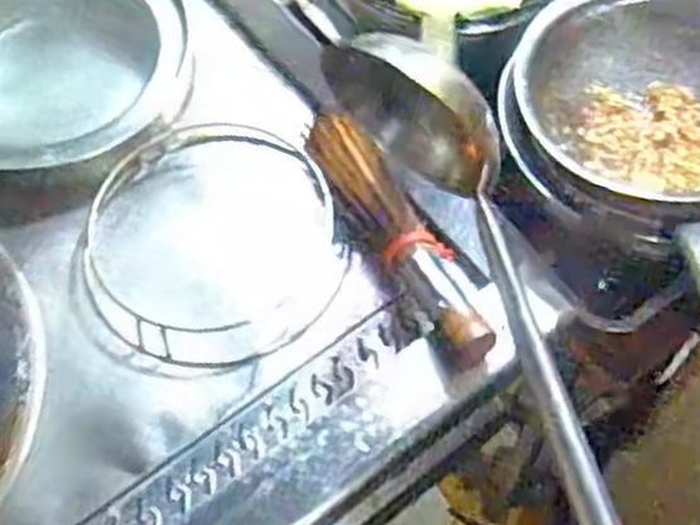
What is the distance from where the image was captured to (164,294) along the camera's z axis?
2.897ft

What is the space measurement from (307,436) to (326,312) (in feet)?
0.467

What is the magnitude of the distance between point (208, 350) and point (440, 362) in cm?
21.2

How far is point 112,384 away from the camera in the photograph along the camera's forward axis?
33.01 inches

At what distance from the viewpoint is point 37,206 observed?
897mm

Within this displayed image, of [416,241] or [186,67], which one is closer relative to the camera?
[416,241]

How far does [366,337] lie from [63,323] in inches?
10.84

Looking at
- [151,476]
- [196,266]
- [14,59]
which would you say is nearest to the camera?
[151,476]

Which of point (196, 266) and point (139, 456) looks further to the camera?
point (196, 266)

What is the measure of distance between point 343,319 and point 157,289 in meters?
0.178

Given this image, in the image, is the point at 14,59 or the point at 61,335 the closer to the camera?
the point at 61,335

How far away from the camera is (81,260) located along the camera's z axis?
893mm

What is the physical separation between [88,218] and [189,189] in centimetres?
10.2

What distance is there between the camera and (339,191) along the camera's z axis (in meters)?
0.900

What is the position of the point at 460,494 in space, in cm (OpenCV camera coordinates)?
(18.2, 38.0, 153.4)

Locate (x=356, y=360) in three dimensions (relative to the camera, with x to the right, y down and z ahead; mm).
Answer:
(6, 89, 854)

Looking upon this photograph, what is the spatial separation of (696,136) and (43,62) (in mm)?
722

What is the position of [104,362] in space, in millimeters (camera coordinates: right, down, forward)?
(-220, 90, 847)

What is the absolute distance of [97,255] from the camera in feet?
2.938

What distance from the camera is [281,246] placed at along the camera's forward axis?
3.019 ft

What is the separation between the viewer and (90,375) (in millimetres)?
839

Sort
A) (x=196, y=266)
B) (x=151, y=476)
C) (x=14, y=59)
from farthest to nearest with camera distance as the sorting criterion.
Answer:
(x=14, y=59), (x=196, y=266), (x=151, y=476)

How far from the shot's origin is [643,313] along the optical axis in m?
0.856
